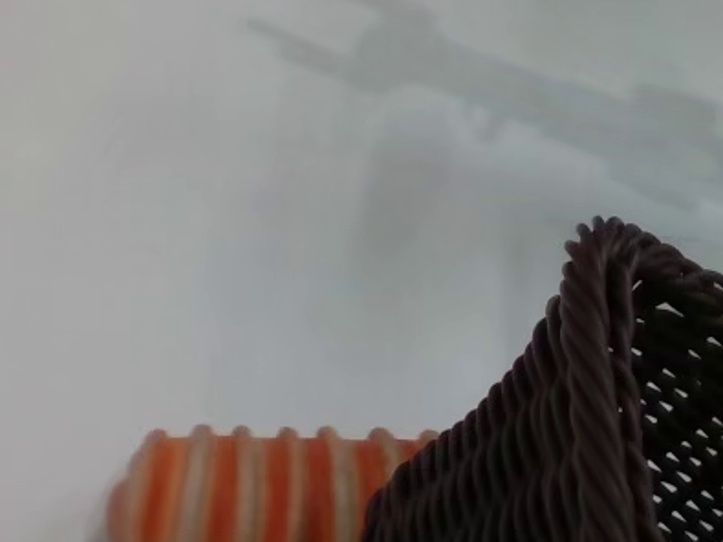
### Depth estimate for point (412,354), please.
Around 18.4 inches.

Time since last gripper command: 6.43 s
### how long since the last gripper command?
6.43 s

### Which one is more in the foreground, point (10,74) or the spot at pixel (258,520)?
The spot at pixel (258,520).

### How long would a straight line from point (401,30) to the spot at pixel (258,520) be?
Around 13.6 inches.

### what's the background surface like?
Plain, pale grey-white surface with shadows

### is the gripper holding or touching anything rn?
No gripper fingers are visible in this frame, so I can't tell whether it's holding or touching anything.

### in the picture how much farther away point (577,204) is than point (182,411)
Around 4.8 inches.

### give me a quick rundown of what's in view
A dark brown woven basket-like item fills the lower right, with an orange and beige striped object partly in view along the bottom edge. Behind them is a mostly empty pale surface with a soft shadow across the top right.

